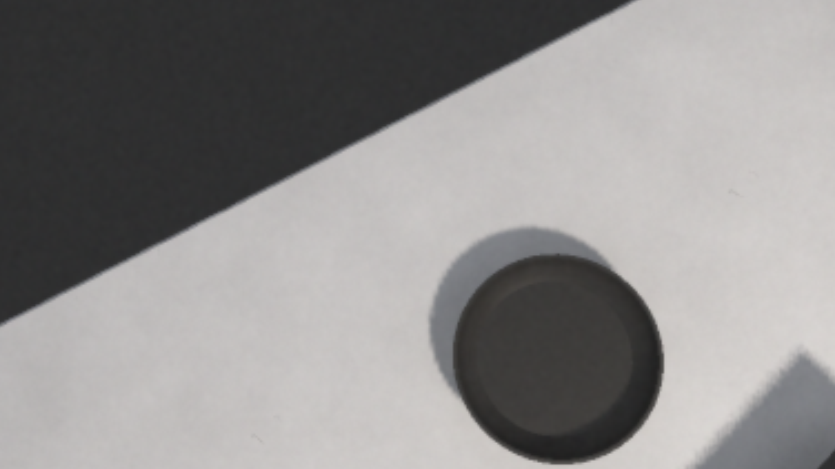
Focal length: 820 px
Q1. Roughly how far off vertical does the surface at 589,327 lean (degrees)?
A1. 90 deg

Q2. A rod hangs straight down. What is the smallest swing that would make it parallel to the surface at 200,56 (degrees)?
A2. 90 deg

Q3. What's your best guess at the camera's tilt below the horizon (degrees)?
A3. 79 deg

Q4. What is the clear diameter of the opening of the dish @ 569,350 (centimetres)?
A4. 8.8 cm

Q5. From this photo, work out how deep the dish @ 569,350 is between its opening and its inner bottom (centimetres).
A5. 1.2 cm

